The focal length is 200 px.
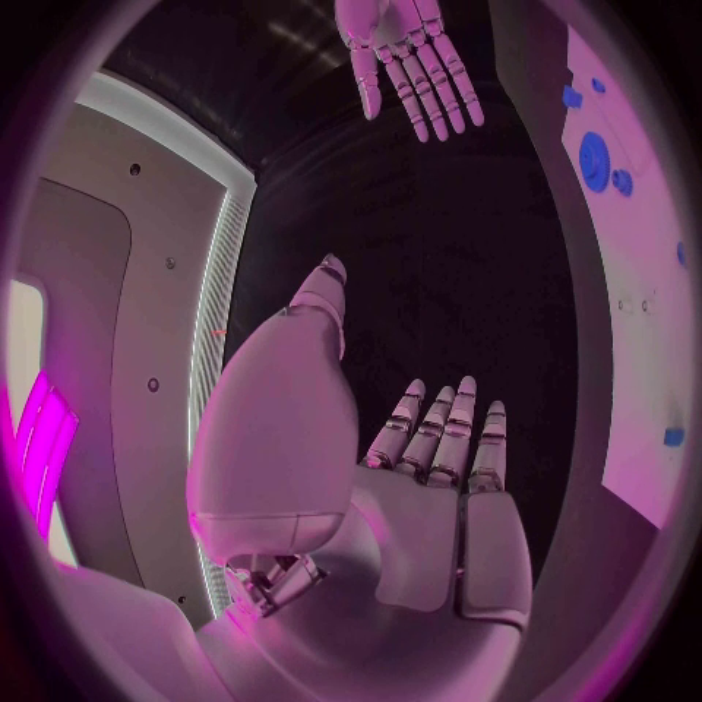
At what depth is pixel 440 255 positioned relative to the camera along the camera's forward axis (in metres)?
0.506

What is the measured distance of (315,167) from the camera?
2.976 feet

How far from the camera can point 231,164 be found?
1159mm

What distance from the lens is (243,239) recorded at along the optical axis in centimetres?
123.3

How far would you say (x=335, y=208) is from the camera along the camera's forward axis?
0.759m

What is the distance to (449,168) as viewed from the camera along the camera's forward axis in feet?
1.691

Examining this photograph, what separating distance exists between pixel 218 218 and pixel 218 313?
590mm

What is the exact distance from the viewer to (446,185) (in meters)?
0.517

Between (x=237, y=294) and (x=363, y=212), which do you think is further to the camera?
(x=237, y=294)

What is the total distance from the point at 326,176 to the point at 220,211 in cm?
91.7

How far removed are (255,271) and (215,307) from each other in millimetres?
358

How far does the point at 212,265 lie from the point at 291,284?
29.74 inches

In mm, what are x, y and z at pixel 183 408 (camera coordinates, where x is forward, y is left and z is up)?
(936, 1065, -280)

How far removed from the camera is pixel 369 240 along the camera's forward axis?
2.116ft

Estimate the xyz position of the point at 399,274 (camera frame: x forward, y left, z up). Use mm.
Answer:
(567, -133, 187)

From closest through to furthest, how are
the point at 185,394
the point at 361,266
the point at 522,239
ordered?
1. the point at 522,239
2. the point at 361,266
3. the point at 185,394

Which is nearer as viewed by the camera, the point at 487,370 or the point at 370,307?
the point at 487,370

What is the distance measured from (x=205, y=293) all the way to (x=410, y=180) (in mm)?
1265

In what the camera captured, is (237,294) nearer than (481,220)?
No

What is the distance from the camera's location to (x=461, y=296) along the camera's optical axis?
1.523ft

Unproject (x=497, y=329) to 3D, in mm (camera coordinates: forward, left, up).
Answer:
(405, -343, 44)

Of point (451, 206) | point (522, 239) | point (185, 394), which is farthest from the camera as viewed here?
point (185, 394)

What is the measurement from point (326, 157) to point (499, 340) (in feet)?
3.503
